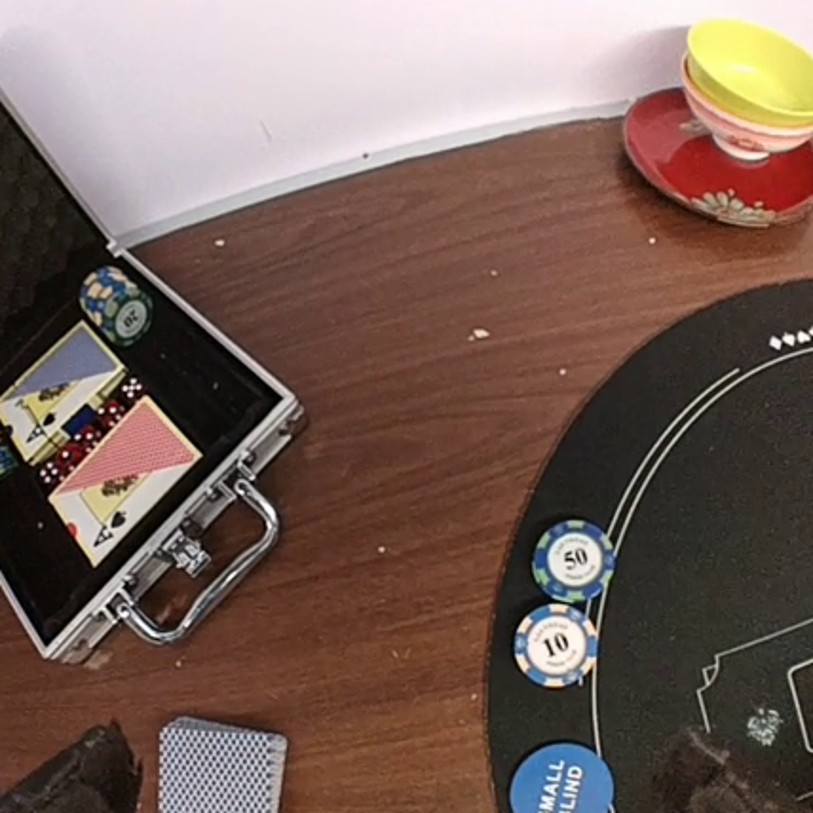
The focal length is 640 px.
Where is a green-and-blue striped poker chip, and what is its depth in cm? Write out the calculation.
Location: (572, 557)
Edge pixels: (537, 549), (613, 575)
Span in pixels = sqrt((613 - 537)**2 + (575 - 549)**2) = 80 px
True span ~ 4.0 cm
Depth = focal length * true span / span in pixels = 640 * 4.0 / 80 = 32.0 cm
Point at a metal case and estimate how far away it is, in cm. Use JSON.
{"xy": [57, 641], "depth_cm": 30.8}
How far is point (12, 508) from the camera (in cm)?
36.1
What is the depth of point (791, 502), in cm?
29.9
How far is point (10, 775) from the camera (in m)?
0.311
